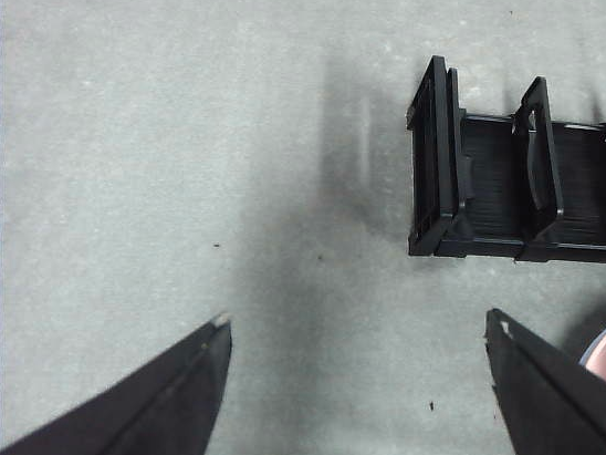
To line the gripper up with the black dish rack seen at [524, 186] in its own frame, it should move 13 cm right and 5 cm down.
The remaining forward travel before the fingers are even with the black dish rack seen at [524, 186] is 27 cm.
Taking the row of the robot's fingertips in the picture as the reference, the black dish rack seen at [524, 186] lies above it.
